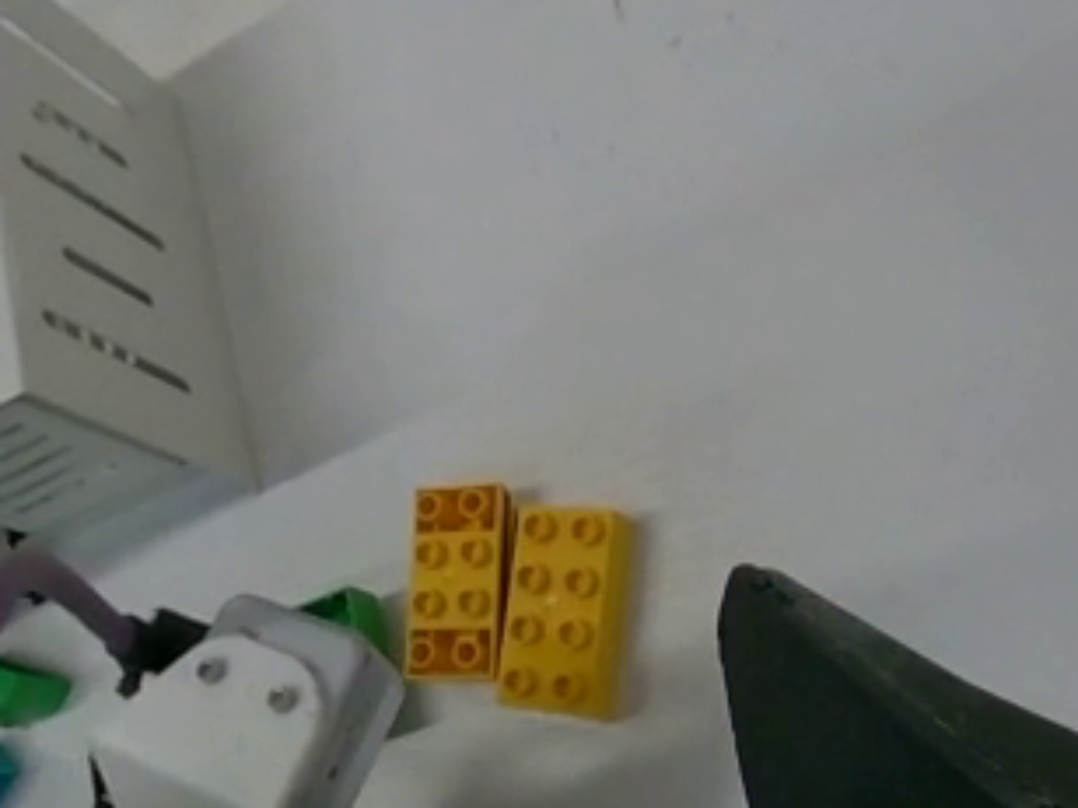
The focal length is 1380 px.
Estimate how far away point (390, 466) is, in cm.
48.6
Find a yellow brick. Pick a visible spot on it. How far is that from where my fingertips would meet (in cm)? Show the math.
Where the fingertips would meet: pixel (323, 600), depth ≈ 14.9 cm
Yellow brick: pixel (575, 554), depth ≈ 42.3 cm
Ahead = object depth − fingertip depth = 42.3 − 14.9 = 27.4 cm
Right of the fingertips ≈ 6.7 cm
Down from the fingertips ≈ 2.1 cm
Total distance = √(ahead² + right² + down²) = √(27.4² + 6.7² + 2.1²) = 28.3 cm
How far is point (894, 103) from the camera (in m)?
0.431
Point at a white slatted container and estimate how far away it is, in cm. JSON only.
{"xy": [1, 337], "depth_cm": 41.4}
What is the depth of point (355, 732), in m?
0.297
